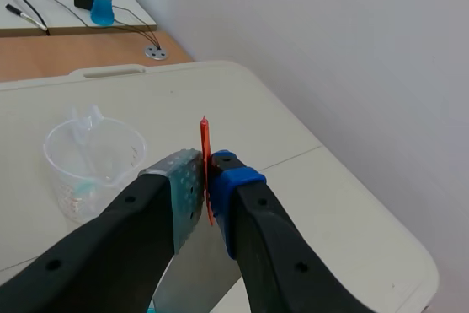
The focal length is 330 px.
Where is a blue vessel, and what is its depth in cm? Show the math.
Position in the image: (101, 10)
Edge pixels: (90, 9), (112, 9)
Size in the image = 112 − 90 = 22 px
Actual size ≈ 6.5 cm
Distance = focal length × actual size ÷ size in the image = 330 × 6.5 ÷ 22 = 97.5 cm
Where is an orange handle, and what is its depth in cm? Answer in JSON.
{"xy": [206, 166], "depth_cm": 12.8}
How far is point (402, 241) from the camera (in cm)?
50.4
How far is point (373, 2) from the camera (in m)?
0.601
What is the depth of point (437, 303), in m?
0.665
